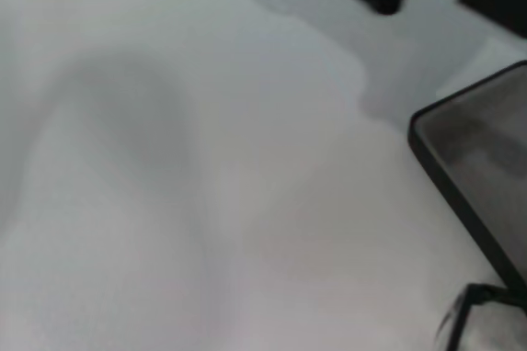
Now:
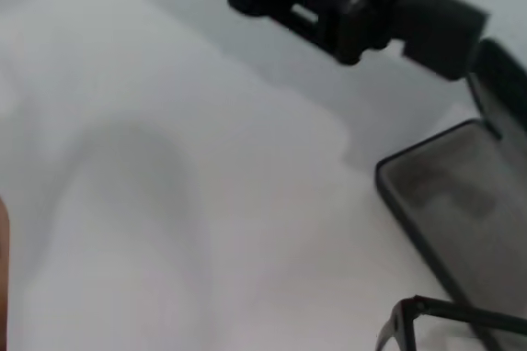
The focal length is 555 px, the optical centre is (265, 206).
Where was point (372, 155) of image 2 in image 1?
[403, 103]
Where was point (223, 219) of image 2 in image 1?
[231, 177]
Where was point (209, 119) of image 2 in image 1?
[214, 58]
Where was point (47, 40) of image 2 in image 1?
out of view
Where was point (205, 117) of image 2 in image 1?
[210, 55]
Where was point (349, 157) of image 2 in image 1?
[377, 105]
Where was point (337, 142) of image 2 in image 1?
[364, 87]
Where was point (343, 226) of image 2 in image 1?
[369, 187]
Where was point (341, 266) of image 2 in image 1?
[366, 233]
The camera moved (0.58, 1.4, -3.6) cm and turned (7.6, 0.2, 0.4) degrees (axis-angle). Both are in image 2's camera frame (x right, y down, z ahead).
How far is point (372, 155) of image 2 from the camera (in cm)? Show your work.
Same point in image 1: (403, 103)
Lens distortion: small
Without the rotation = (403, 103) rotated by (-7.6, -0.2, -0.4) degrees = (398, 177)
Disparity in x = 398 - 372 = 26 px
Pixels from centre = 398 - 265 = 133 px
Depth = (focal length * move right - pixels from centre * move ahead) / disparity = (555 * 0.58 - 133 * (-3.6)) / 26 = (321.9 - (-478.8)) / 26 = 800.7 / 26 = 30.8 cm
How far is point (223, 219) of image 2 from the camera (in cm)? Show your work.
Same point in image 1: (231, 177)
Lens distortion: small
Without the rotation = (231, 177) rotated by (-7.6, -0.2, -0.4) degrees = (229, 251)
Disparity in y = 251 - 219 = 32 px
Pixels from centre = 251 - 206 = 45 px
Depth = (focal length * move down - pixels from centre * move ahead) / disparity = (555 * 1.4 - 45 * (-3.6)) / 32 = (777 - (-162)) / 32 = 939 / 32 = 29.3 cm
